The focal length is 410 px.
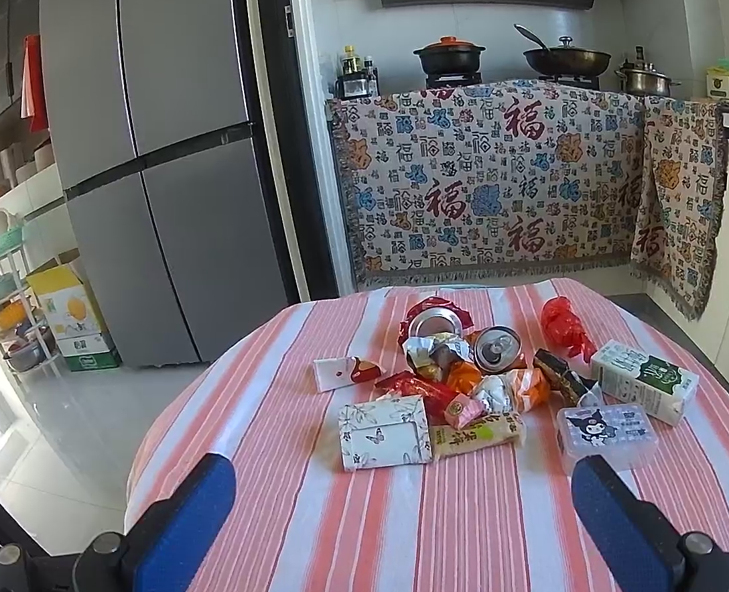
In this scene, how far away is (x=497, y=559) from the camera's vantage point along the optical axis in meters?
0.239

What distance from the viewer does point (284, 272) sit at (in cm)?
125.7

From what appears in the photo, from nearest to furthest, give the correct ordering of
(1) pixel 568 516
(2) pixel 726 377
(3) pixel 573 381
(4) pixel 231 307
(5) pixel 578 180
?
1. (1) pixel 568 516
2. (3) pixel 573 381
3. (2) pixel 726 377
4. (5) pixel 578 180
5. (4) pixel 231 307

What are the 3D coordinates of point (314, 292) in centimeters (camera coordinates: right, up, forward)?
(-15.5, 1.1, 123.7)

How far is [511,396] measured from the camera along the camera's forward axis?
0.362 metres

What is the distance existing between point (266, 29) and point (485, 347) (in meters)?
1.000

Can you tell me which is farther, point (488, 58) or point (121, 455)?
point (488, 58)

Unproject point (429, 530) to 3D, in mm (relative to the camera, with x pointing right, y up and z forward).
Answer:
(47, -181, 272)

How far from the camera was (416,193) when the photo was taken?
1131 millimetres

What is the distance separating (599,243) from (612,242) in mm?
47

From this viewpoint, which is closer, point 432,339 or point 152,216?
point 432,339

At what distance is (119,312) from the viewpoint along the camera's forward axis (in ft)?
4.588

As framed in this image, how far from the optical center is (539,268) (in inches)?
47.03

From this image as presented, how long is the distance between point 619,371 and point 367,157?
92.1 centimetres

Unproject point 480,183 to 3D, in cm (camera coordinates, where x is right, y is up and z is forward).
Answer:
(32.5, 32.6, 109.2)

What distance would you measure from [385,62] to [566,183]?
2.899ft

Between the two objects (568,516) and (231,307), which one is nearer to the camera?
(568,516)

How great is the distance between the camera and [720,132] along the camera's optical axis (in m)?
0.654

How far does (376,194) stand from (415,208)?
120 mm

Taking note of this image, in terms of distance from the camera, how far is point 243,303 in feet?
4.378

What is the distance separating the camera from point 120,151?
3.621 ft

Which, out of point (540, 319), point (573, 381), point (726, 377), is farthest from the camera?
point (726, 377)

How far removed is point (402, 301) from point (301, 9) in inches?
33.37
